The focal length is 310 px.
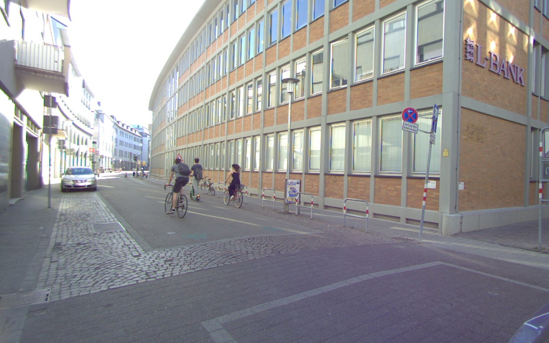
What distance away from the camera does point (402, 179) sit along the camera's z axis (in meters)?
9.77

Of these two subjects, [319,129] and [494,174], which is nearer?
[494,174]

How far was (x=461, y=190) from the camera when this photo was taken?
28.8ft

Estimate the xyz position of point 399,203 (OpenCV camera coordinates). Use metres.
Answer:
(3.95, 0.98, 9.81)

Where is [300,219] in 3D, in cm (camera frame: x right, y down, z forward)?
(83, 146, 992)

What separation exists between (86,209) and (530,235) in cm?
1341

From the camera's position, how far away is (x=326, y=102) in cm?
1266

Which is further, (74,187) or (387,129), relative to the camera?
(74,187)

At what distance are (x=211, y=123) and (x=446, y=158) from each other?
19020mm

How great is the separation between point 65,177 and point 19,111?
6.05 metres

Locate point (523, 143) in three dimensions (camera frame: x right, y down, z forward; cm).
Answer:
(896, -96, 1111)

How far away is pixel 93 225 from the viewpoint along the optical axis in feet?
26.8

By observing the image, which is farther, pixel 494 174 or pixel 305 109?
pixel 305 109

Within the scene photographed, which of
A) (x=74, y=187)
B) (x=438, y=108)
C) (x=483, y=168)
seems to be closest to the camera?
(x=438, y=108)

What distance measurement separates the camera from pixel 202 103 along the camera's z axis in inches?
1030

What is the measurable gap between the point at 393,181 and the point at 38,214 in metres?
11.0

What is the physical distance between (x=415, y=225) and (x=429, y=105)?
3.41 meters

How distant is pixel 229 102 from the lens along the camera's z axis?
21358 millimetres

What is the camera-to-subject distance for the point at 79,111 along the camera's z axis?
56.2 meters

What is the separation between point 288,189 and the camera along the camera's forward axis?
37.9 ft

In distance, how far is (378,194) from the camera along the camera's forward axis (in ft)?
34.5

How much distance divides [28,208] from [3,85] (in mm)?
3844

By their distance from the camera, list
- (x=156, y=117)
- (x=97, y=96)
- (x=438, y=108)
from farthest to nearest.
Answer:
(x=97, y=96)
(x=156, y=117)
(x=438, y=108)
